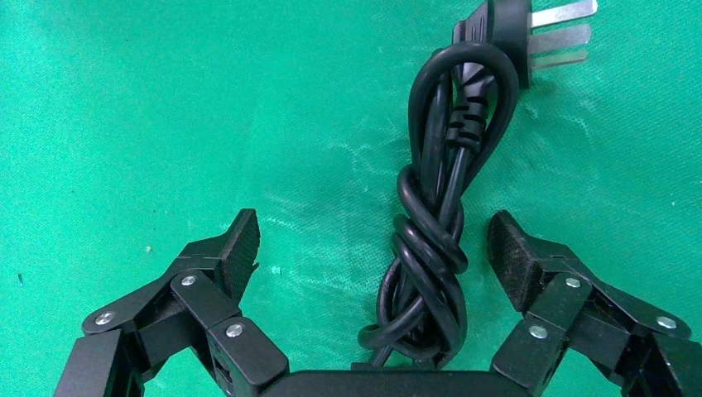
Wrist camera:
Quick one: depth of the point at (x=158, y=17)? 17.3 centimetres.
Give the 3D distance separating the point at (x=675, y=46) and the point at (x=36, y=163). 29.9 centimetres.
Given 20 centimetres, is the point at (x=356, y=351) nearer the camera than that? Yep.
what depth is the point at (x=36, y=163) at 20.1 centimetres.
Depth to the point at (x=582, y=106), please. 12.9 centimetres.
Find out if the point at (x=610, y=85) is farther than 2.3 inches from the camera Yep.
